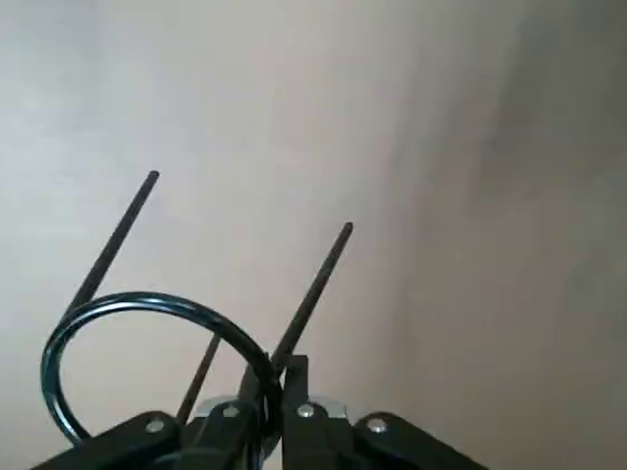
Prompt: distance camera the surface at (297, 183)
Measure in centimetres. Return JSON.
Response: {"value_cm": 33.7}

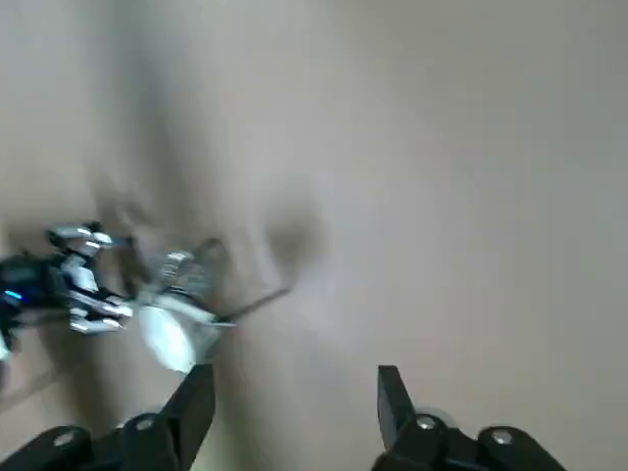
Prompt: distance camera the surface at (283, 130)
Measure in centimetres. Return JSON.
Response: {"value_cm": 43.5}

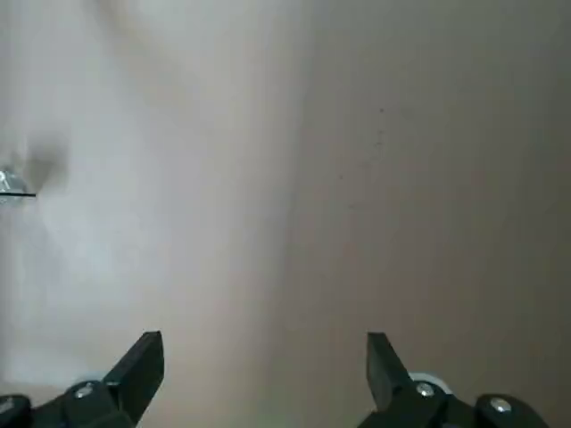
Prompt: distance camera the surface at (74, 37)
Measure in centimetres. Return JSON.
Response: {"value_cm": 59.2}

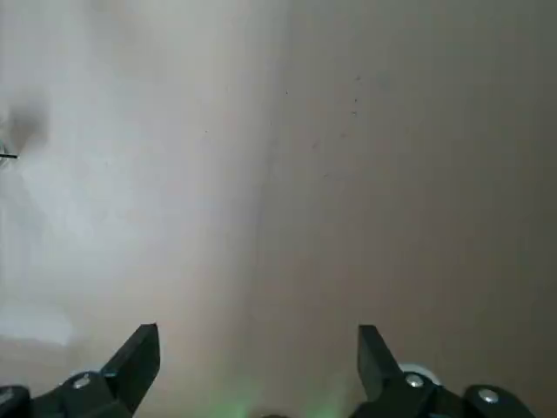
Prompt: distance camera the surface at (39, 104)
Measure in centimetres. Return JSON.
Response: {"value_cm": 60.8}

